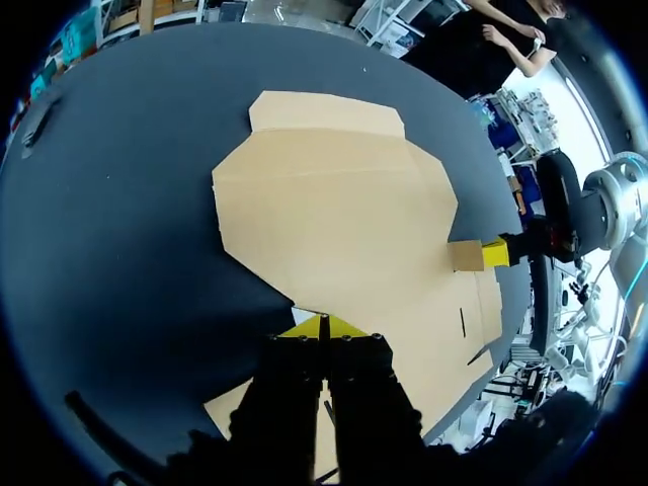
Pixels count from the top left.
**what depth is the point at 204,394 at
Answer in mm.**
I'd estimate 98 mm.

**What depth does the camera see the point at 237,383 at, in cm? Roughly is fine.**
I'd estimate 11 cm.

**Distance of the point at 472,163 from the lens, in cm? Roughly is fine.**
32 cm.

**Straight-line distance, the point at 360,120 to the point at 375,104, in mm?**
Estimated: 36 mm.

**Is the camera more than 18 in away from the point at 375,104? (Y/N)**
N

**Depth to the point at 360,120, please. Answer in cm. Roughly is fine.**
20 cm or so.

